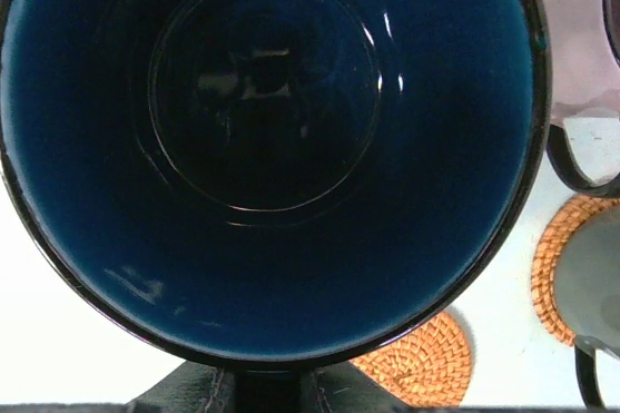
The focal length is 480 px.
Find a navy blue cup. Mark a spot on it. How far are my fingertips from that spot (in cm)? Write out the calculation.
Where the fingertips would meet: pixel (269, 319), depth: about 14.9 cm
Navy blue cup: pixel (272, 150), depth: about 13.7 cm
Ahead = object depth - fingertip depth = 13.7 - 14.9 = -1.2 cm
Right of the fingertips: about 0.1 cm
Down from the fingertips: about -5.0 cm
Distance = sqrt(ahead^2 + right^2 + down^2) = sqrt((-1.2)^2 + 0.1^2 + (-5.0)^2) = 5.1 cm
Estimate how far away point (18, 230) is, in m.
0.239
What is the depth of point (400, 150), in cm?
12.4
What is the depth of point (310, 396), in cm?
8.0
